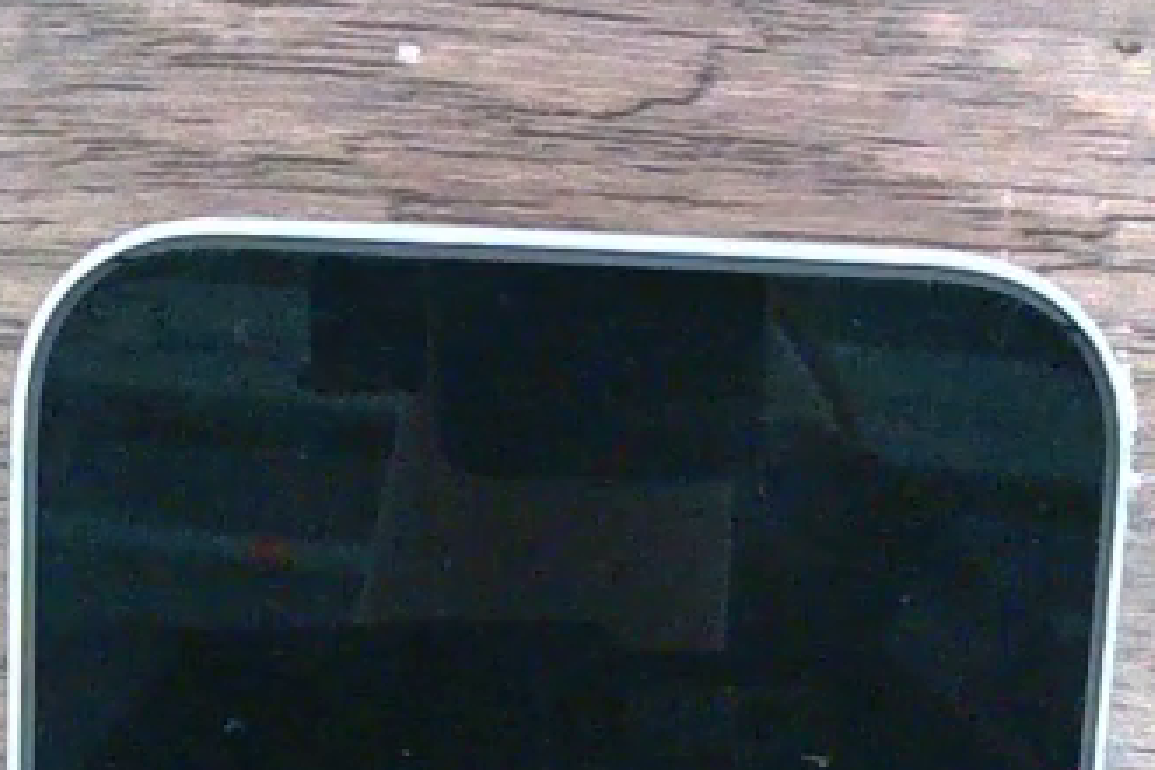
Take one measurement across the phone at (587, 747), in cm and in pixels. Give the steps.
True size ≈ 7.0 cm
Opposite edges: (17, 734), (1098, 760)
Size in pixels = √((1098 - 17)² + (760 - 734)²) = 1081 px
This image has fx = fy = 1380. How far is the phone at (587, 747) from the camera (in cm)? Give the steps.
Distance = focal length · true size / size in pixels = 1380 · 7.0 / 1081 = 8.9 cm
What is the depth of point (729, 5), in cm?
10.3
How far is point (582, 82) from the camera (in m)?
0.103
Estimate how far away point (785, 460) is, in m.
0.088
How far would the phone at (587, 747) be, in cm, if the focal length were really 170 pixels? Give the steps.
Distance = focal length · true size / size in pixels = 170 · 7.0 / 1081 = 1.1 cm
